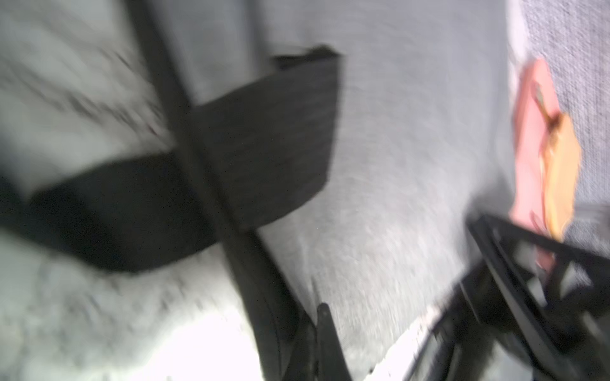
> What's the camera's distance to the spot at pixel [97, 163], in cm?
7.3 cm
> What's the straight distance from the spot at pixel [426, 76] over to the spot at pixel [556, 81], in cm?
45.3 cm
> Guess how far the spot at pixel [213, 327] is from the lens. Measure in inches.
3.9 in
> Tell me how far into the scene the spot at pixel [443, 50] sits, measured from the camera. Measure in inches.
5.0 in
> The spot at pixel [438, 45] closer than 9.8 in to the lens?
Yes
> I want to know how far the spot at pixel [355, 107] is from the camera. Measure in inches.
3.9 in
